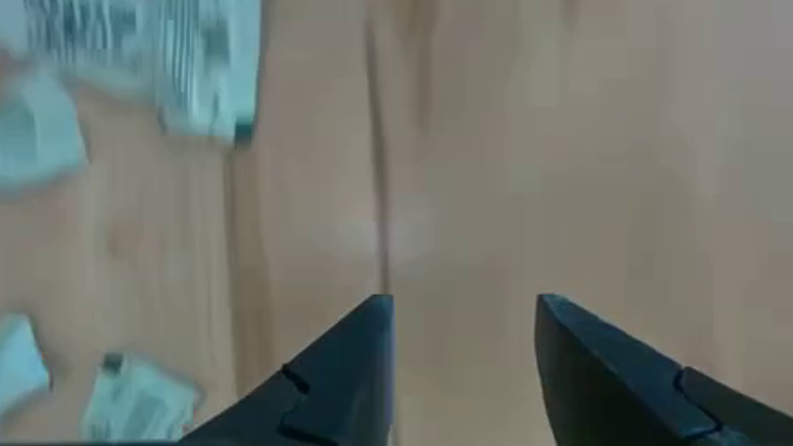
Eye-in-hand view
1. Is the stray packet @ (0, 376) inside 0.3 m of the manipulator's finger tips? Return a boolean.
true
